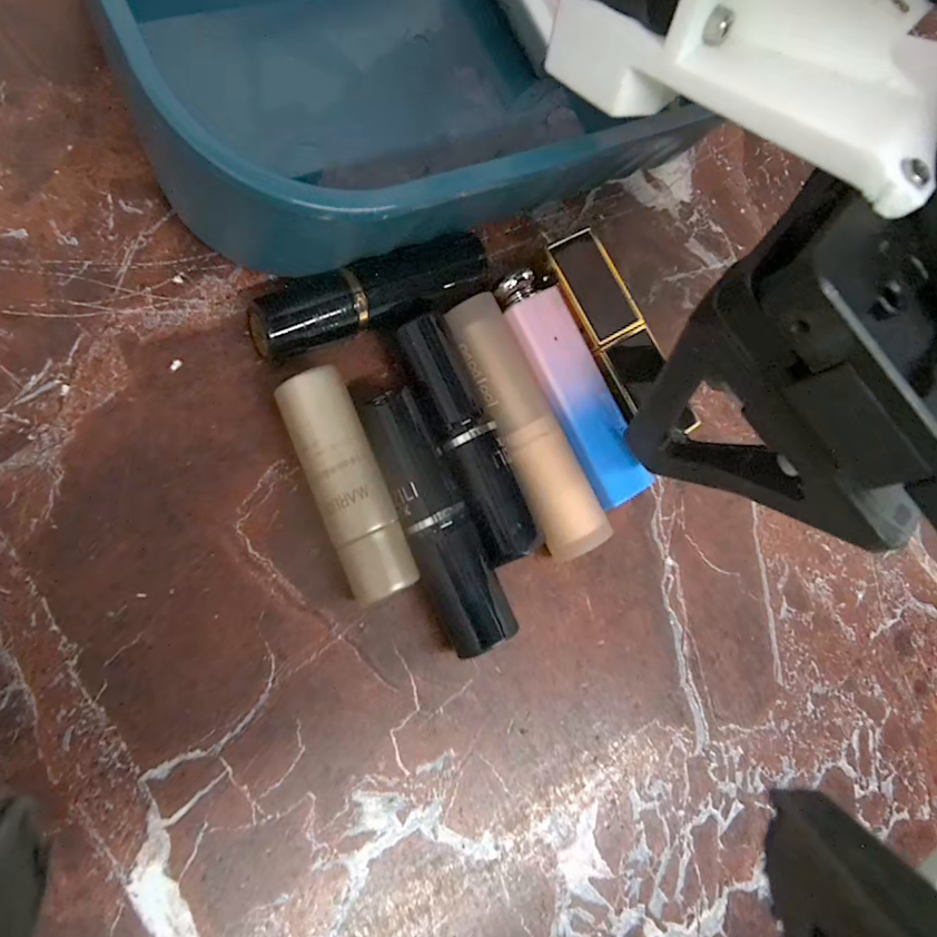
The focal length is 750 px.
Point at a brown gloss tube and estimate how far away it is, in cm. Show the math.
Position in the image: (540, 456)
Endpoints: (462, 302), (586, 551)
Apparent size = sqrt((586 - 462)**2 + (551 - 302)**2) = 278 px
Real size ~ 8.3 cm
Distance = focal length * real size / apparent size = 750 * 8.3 / 278 = 22.4 cm
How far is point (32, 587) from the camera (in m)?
0.195
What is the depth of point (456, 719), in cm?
22.2
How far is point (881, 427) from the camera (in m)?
0.141
